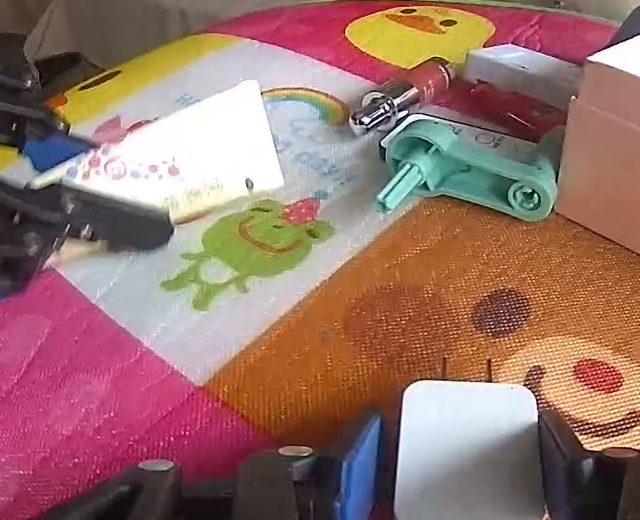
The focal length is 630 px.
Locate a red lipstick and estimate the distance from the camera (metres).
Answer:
[405,93], 0.301 metres

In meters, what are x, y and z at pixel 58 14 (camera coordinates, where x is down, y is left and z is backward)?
(-0.474, 0.539, -1.126)

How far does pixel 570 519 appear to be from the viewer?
9.2cm

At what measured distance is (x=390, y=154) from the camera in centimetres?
25.5

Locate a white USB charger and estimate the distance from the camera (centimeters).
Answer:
(467,469), 12.1 centimeters

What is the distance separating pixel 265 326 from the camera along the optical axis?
8.17 inches

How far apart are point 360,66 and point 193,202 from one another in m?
0.168

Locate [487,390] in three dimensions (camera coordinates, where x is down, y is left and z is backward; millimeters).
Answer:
(28, -36, -133)

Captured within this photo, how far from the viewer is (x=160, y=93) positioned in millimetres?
346

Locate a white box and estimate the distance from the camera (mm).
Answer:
[516, 65], 308 mm

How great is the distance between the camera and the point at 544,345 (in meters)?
0.190

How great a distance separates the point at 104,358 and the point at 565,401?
0.146m

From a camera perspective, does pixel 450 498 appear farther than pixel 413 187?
No

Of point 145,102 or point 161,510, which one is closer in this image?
point 161,510

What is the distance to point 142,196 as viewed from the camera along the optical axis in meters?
0.229

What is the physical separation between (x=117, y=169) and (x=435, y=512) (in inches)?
6.61

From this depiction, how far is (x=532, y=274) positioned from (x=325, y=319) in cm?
7.5

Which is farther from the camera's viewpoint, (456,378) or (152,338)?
(152,338)

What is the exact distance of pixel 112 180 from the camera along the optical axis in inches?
8.84

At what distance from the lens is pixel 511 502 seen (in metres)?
0.114
